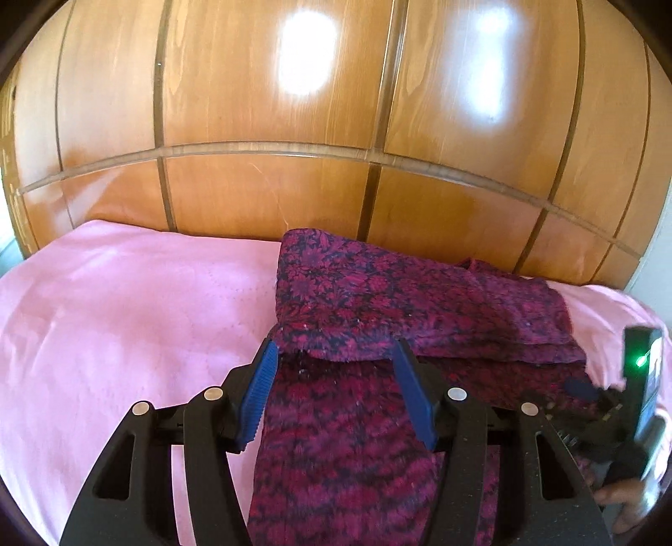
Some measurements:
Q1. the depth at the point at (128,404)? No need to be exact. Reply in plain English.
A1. Along the camera's viewing axis, the point at (128,404) is 16cm out.

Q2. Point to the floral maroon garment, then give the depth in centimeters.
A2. (419,302), 24cm

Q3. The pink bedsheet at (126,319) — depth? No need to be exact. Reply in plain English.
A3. The estimated depth of the pink bedsheet at (126,319) from the camera is 23cm.

